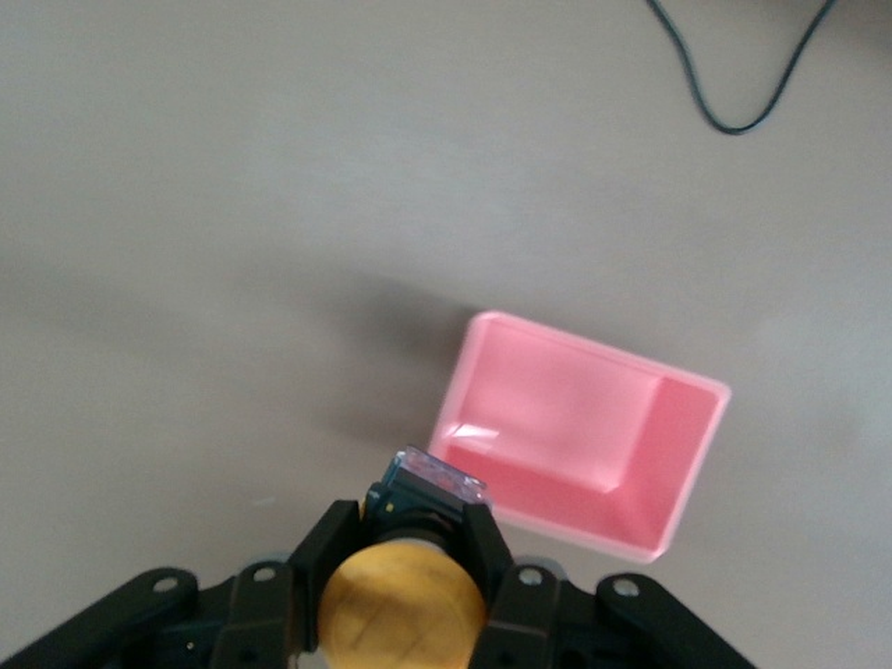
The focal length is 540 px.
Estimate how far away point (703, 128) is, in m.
0.34
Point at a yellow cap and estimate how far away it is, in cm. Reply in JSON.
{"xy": [400, 606], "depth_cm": 11.8}
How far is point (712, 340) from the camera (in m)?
0.36
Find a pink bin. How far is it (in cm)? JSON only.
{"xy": [587, 435], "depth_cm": 36.9}
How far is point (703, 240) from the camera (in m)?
0.35
